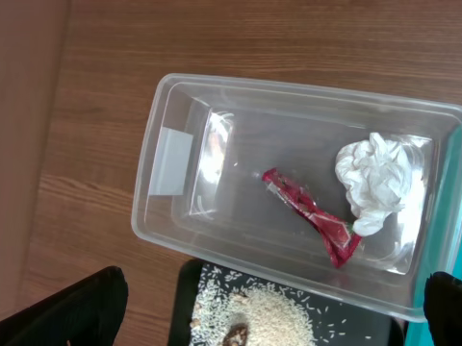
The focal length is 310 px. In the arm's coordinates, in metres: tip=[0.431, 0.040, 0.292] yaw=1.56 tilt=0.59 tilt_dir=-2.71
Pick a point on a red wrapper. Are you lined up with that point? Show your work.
Red wrapper: pixel (341, 240)
Going straight down, the gripper lands at: (341, 220)
Error right in the picture ≈ 0.000 m
Error up in the picture ≈ -0.023 m
Picture right, in the arm's axes = (cos(yaw), sin(yaw)) = (cos(1.56), sin(1.56)) = (0.011, 1.000)
Picture up, in the arm's axes = (-sin(yaw), cos(yaw)) = (-1.000, 0.011)
Move = error right × picture right + error up × picture up = 0.000 × (0.011, 1.000) + (-0.023) × (-1.000, 0.011) = (0.023, 0.000) m
Target = tip + move = (0.431, 0.040) + (0.023, 0.000) = (0.454, 0.040) m
Distance to move = √(0.023² + 0.000²) = 0.023 m
Lined up (within 0.02 m)? 0.023 ≥ 0.02, so no
